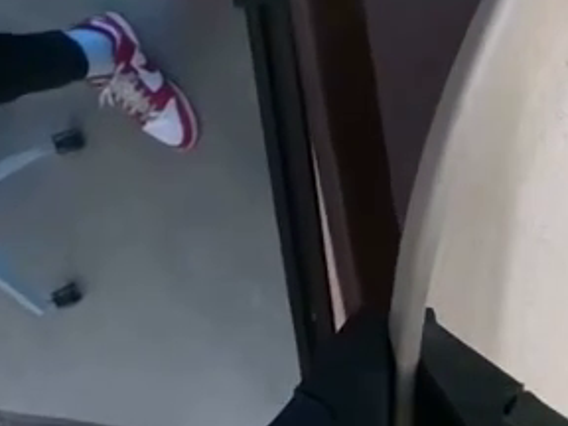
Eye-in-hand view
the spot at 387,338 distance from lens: 9.2 centimetres
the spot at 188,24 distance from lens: 122.6 centimetres
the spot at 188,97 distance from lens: 126.7 centimetres
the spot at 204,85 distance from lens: 124.2 centimetres
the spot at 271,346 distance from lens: 132.1 centimetres
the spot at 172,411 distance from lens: 152.3 centimetres
